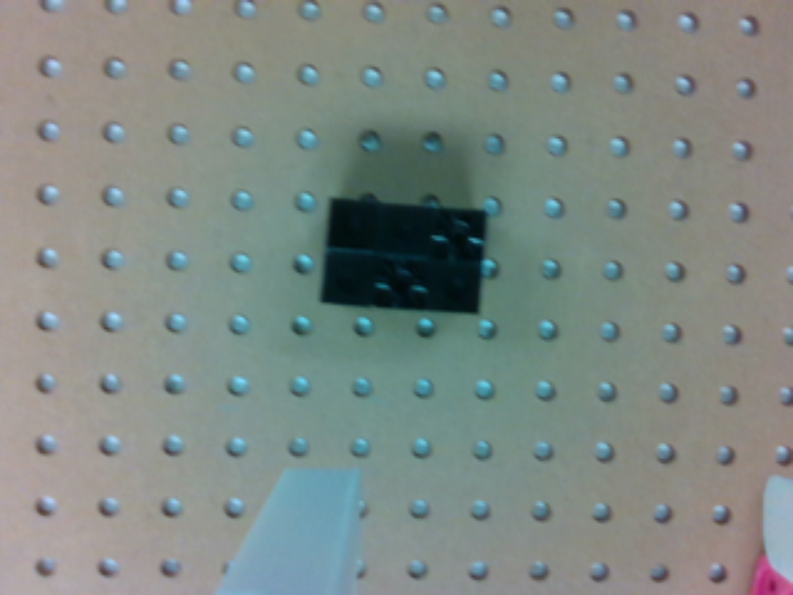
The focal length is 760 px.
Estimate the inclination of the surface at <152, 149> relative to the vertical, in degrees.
approximately 90 deg

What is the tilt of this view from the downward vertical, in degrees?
approximately 4 deg

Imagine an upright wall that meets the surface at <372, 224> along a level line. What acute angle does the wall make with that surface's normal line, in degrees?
approximately 2 deg

